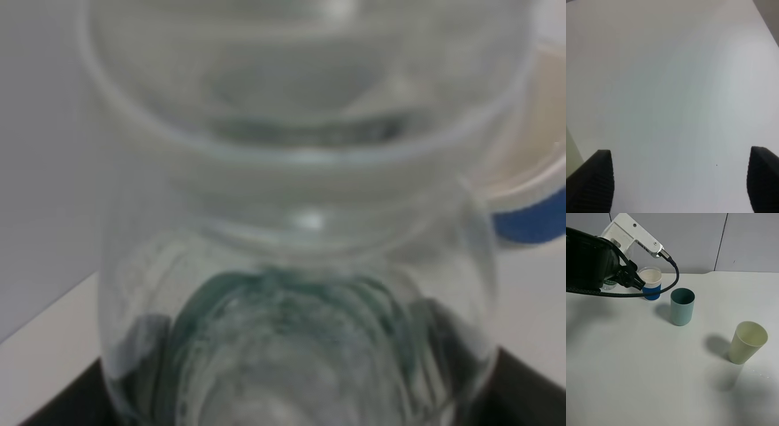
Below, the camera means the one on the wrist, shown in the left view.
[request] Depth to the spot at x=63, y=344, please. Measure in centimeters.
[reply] 45.7 cm.
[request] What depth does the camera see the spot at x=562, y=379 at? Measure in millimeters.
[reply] 218 mm.
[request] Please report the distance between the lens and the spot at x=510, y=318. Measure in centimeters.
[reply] 24.1 cm.
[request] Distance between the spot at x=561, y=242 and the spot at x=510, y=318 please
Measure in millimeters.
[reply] 41 mm.
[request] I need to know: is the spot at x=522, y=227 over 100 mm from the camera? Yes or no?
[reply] Yes.
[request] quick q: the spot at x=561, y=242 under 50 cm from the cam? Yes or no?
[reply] Yes.
